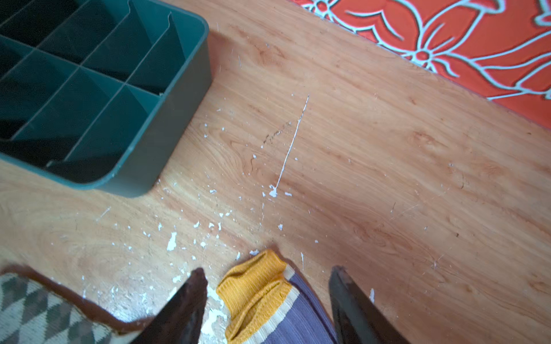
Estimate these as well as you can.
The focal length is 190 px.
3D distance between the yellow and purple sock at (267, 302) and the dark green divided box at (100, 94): 33 centimetres.
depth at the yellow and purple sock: 21 centimetres.
